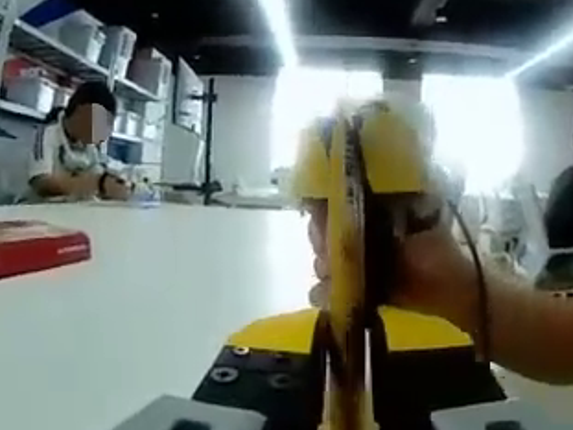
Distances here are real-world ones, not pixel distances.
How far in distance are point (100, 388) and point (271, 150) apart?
15.163 feet

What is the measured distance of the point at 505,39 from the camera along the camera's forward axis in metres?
3.71

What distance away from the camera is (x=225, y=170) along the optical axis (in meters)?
4.88

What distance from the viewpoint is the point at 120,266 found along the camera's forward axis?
2.111ft

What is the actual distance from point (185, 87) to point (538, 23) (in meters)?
3.64

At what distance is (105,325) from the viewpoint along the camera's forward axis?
0.38m

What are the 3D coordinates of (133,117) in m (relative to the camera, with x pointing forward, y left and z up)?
(3.899, 1.678, 0.956)

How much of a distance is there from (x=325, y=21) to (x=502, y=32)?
6.798 feet

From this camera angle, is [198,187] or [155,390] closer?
[155,390]

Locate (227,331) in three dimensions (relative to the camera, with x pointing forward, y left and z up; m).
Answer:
(0.406, 0.066, -0.126)

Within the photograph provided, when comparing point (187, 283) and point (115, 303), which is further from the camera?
point (187, 283)

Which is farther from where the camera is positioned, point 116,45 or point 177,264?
point 116,45

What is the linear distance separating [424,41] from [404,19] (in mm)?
481

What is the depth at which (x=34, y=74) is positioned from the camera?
2.74m

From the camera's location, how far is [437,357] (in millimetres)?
84

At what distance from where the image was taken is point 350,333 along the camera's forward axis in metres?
0.11

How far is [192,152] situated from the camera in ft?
7.46
